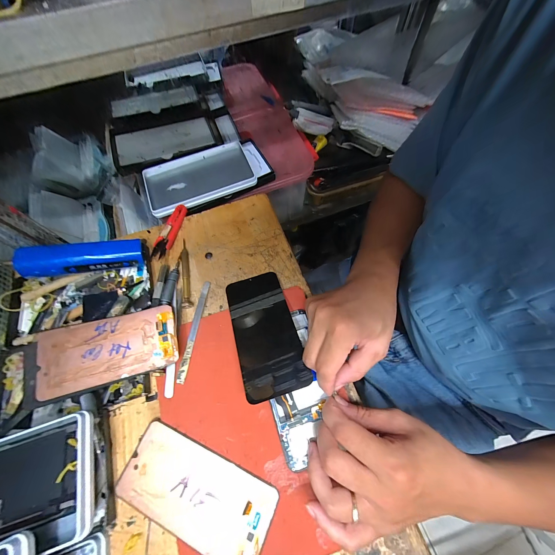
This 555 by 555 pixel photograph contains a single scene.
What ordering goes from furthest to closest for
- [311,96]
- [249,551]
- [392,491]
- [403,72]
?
[311,96] → [403,72] → [249,551] → [392,491]

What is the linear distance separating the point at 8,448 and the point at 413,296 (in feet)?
1.587

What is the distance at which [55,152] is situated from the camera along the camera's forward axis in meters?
0.510

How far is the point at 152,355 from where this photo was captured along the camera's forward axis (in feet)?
0.867

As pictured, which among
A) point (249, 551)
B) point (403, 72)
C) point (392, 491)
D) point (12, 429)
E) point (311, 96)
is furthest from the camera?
point (311, 96)

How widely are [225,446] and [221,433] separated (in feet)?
0.039

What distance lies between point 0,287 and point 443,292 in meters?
0.569

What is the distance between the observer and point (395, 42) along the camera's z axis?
0.442 meters

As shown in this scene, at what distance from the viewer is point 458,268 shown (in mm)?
272

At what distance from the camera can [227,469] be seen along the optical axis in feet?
0.781

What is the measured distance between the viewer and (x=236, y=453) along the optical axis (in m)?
0.244

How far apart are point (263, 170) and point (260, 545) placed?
47.5cm

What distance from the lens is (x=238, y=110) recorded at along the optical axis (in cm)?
48.4

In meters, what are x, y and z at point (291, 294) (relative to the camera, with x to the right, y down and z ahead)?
(0.018, 0.023, 0.307)

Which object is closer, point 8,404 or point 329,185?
point 8,404

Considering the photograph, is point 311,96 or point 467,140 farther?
point 311,96

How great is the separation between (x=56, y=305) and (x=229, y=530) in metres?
0.333

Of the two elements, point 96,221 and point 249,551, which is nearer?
point 249,551

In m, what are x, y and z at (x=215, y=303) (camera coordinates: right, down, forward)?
(-0.083, 0.035, 0.315)

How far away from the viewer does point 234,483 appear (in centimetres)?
23.3

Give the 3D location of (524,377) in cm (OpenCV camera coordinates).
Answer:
(26.7, 10.7, 25.3)

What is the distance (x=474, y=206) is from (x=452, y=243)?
0.161ft

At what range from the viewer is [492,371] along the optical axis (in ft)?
0.919
